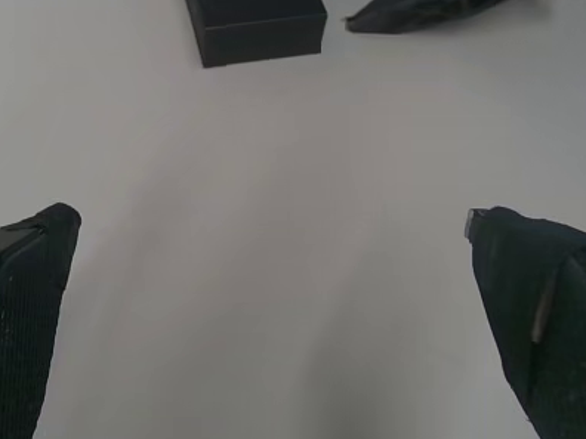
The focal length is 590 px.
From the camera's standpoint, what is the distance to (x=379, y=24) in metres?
0.228

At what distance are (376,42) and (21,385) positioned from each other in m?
0.191

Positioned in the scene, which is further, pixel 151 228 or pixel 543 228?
pixel 151 228

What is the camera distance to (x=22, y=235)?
7.9cm

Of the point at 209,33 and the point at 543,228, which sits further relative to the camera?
the point at 209,33

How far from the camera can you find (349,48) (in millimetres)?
226

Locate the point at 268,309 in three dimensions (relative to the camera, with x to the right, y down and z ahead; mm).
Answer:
(-7, 26, 170)

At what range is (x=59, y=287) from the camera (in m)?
0.093

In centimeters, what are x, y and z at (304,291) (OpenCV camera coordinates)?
(0.3, 2.1, 17.3)

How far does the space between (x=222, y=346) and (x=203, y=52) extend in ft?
0.358

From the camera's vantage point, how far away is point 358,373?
0.536 ft

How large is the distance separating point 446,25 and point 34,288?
0.663 ft

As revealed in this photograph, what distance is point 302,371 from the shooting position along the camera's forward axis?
0.163m

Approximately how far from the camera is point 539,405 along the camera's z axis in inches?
3.31

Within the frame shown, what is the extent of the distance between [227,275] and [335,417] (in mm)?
49

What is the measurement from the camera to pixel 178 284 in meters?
0.169

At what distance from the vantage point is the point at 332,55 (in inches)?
8.78

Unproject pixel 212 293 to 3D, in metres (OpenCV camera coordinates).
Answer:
(-0.023, 0.021, 0.169)

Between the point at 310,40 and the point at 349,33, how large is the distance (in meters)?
0.021

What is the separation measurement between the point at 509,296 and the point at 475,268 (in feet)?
0.052

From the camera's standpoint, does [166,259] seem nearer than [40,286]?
No
